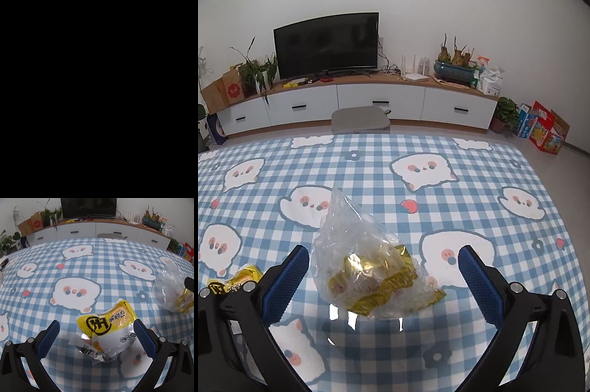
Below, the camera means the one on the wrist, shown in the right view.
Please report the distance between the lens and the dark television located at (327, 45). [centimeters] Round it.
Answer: 86 cm.
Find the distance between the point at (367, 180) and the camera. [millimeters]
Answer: 275 mm.
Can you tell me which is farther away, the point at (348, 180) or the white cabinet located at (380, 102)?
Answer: The white cabinet located at (380, 102).
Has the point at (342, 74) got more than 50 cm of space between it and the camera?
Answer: Yes.
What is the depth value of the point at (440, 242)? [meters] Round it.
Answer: 0.22 m.
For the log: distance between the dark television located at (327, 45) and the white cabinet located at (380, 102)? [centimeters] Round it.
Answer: 57 cm.
